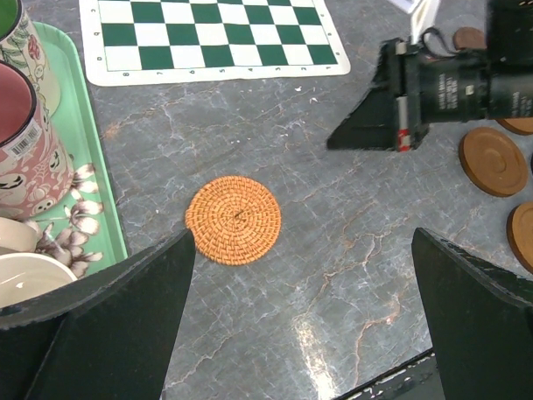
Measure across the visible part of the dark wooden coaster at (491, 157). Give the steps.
Real size ≈ 10.7 cm
Opposite edges: (467, 133), (518, 191)
Size in pixels = √((518 − 467)² + (191 − 133)²) = 77 px
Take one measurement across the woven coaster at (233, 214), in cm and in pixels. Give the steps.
Real size ≈ 9.7 cm
Opposite edges: (216, 179), (252, 260)
Size in pixels = √((252 − 216)² + (260 − 179)²) = 89 px
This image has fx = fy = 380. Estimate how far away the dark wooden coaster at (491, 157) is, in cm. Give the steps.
Depth = focal length × real size / size in pixels = 380 × 10.7 / 77 = 52.8 cm
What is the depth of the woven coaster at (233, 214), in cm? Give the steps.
Depth = focal length × real size / size in pixels = 380 × 9.7 / 89 = 41.4 cm
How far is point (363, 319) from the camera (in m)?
0.398
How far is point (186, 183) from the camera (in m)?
0.403
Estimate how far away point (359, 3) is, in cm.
60.9
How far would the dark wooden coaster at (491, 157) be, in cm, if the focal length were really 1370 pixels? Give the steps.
Depth = focal length × real size / size in pixels = 1370 × 10.7 / 77 = 190.4 cm
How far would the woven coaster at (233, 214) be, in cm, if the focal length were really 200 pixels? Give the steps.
Depth = focal length × real size / size in pixels = 200 × 9.7 / 89 = 21.8 cm
